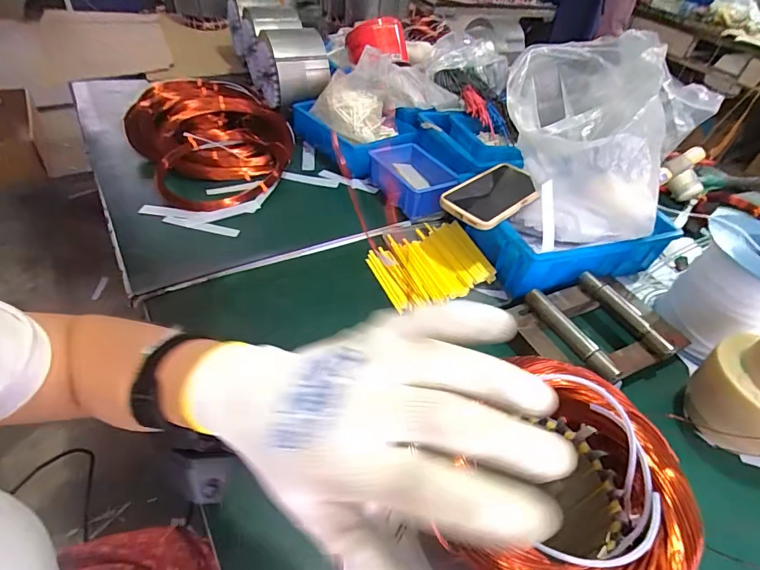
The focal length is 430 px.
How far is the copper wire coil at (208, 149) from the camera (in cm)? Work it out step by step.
Opposite edges: (127, 140), (294, 140)
Actual size: about 28.5 cm
Apparent size = 294 - 127 = 167 px
Depth = focal length * actual size / apparent size = 430 * 28.5 / 167 = 73.4 cm
